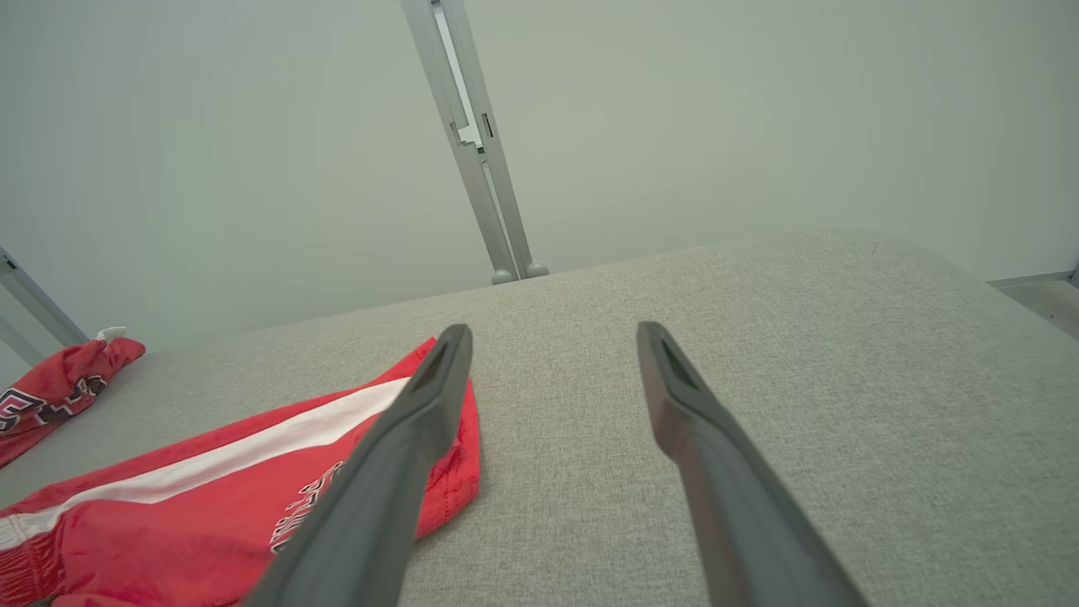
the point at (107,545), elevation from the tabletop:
3.3 cm
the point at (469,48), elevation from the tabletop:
22.6 cm
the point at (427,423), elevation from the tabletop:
15.5 cm
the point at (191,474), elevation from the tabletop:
2.3 cm
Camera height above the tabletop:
21.2 cm
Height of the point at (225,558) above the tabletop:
2.8 cm
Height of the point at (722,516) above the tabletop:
14.6 cm
